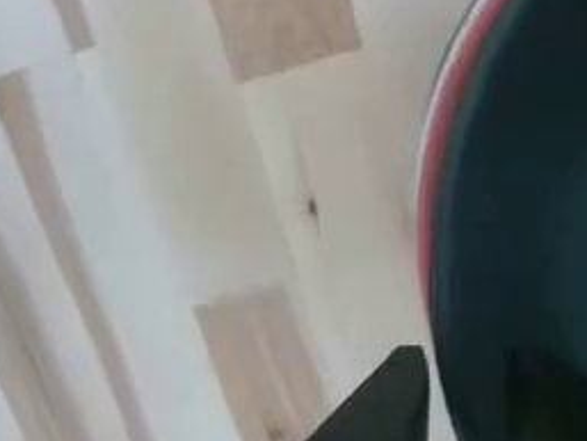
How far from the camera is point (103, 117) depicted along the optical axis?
0.901ft

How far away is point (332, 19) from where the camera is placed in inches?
9.97

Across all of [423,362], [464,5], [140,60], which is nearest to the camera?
[423,362]

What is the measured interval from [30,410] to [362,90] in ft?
0.597

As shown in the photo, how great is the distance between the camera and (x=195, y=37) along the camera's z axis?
26.3cm

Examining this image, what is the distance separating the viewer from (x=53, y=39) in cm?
27.1

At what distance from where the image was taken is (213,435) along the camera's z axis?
297 mm

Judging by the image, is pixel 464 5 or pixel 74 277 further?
pixel 74 277

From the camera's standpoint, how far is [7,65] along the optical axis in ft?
0.906

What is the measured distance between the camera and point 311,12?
254 millimetres

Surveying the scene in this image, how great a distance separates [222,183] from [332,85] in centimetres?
5.3

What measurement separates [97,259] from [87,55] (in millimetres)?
73

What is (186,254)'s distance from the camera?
0.281 meters

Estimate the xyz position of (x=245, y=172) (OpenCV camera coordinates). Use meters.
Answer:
(-0.016, -0.017, 0.270)

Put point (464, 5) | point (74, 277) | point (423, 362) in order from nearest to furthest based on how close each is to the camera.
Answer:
point (423, 362), point (464, 5), point (74, 277)

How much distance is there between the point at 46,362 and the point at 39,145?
85 millimetres

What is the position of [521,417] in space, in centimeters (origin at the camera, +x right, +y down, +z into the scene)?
(2.8, 2.4, 8.9)

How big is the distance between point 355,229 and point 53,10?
5.03 inches

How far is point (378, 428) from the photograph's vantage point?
76 millimetres

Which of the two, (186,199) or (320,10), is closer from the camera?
(320,10)

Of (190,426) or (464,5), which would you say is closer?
(464,5)

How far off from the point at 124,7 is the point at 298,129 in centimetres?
7.1

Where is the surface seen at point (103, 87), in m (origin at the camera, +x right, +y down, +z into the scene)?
(-0.065, -0.046, 0.272)
